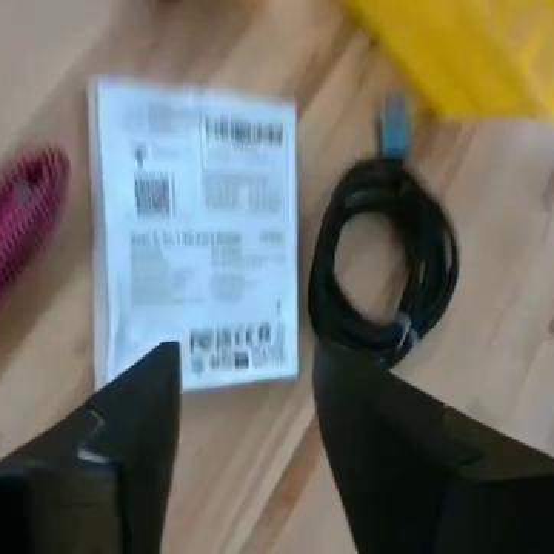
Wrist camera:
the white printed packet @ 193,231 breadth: 3.5in
